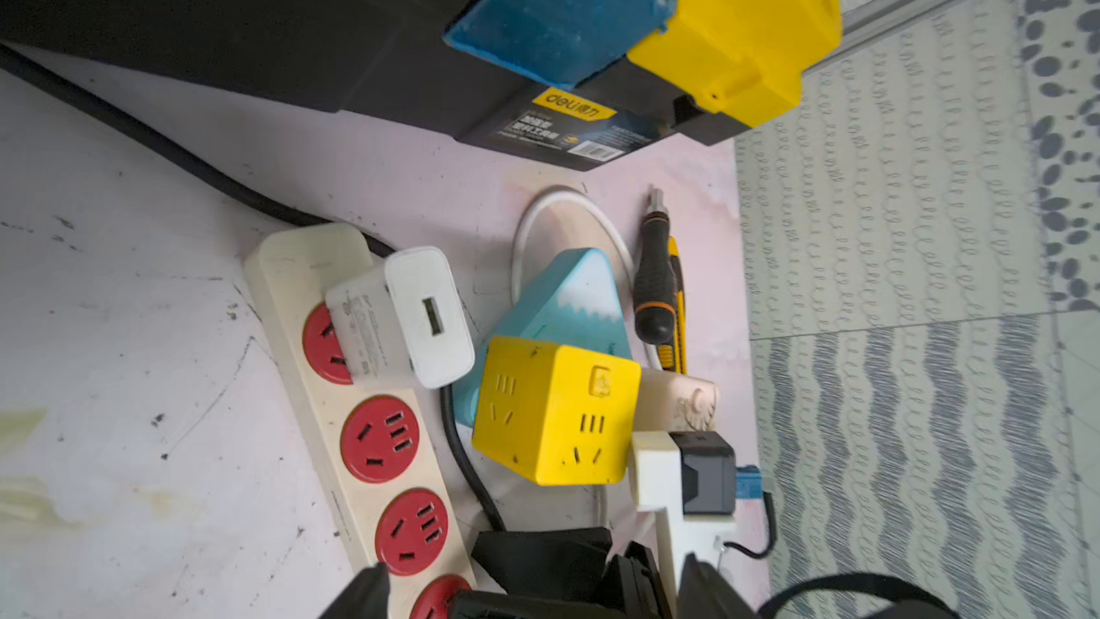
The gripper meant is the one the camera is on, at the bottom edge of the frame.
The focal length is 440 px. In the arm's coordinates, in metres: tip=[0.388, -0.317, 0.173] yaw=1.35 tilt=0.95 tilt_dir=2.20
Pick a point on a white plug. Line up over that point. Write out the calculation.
White plug: pixel (407, 315)
Going straight down, the gripper lands at: (319, 507)
Error right in the image ≈ -0.004 m
Error up in the image ≈ 0.068 m
Image right, in the arm's axes = (cos(yaw), sin(yaw)) = (cos(1.35), sin(1.35)) = (0.219, 0.976)
Image up, in the arm's axes = (-sin(yaw), cos(yaw)) = (-0.976, 0.219)
Move = error right · image right + error up · image up = -0.004 · (0.219, 0.976) + 0.068 · (-0.976, 0.219) = (-0.067, 0.011) m
Target = tip + move = (0.388, -0.317) + (-0.067, 0.011) = (0.321, -0.306) m
Length of the move = √((-0.067)² + 0.011²) = 0.068 m
Lined up before moving (within 0.02 m)? 0.068 ≥ 0.02, so no
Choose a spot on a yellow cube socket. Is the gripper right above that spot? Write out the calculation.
Yellow cube socket: pixel (555, 412)
Going straight down, the gripper lands at: (319, 507)
Error right in the image ≈ 0.068 m
Error up in the image ≈ 0.039 m
Image right, in the arm's axes = (cos(yaw), sin(yaw)) = (cos(1.35), sin(1.35)) = (0.219, 0.976)
Image up, in the arm's axes = (-sin(yaw), cos(yaw)) = (-0.976, 0.219)
Move = error right · image right + error up · image up = 0.068 · (0.219, 0.976) + 0.039 · (-0.976, 0.219) = (-0.023, 0.075) m
Target = tip + move = (0.388, -0.317) + (-0.023, 0.075) = (0.365, -0.242) m
Length of the move = √((-0.023)² + 0.075²) = 0.078 m
Lined up (within 0.02 m)? 0.078 ≥ 0.02, so no
